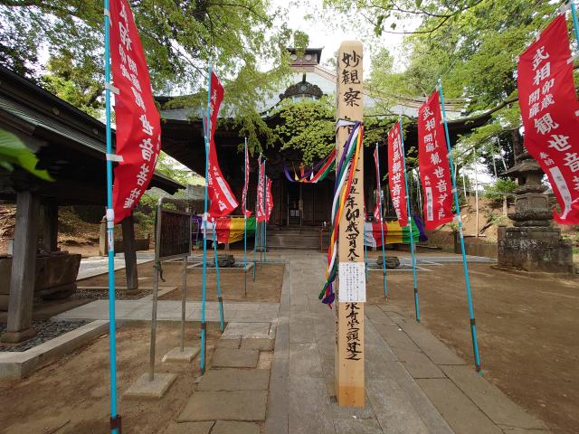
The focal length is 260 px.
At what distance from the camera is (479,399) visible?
7.97 feet

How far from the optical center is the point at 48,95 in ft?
14.7

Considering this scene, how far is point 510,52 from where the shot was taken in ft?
19.2

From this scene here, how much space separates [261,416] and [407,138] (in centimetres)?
1433

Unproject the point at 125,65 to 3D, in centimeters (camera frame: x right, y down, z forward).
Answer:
(-142, -131, 223)

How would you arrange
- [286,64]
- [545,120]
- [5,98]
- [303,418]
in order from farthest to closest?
[286,64] → [5,98] → [545,120] → [303,418]

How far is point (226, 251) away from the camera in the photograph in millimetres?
13672

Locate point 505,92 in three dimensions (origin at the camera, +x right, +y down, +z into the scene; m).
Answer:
(7.85, -4.53, 9.41)

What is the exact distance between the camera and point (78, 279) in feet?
22.9

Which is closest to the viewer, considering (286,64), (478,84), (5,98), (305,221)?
(5,98)

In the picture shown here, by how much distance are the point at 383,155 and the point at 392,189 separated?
35.2 feet

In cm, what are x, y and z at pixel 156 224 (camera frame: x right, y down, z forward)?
(-136, 8, 265)

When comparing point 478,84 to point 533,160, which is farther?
point 533,160

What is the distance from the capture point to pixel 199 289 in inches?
253

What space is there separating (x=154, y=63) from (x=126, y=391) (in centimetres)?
767

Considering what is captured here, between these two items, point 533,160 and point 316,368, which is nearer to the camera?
point 316,368

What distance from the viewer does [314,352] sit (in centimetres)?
320

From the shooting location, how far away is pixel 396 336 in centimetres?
378

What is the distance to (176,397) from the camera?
2.49 meters

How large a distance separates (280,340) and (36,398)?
2552 millimetres

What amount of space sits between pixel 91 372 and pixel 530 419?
14.2 ft

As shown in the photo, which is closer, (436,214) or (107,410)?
(107,410)

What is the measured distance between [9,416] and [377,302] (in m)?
5.46
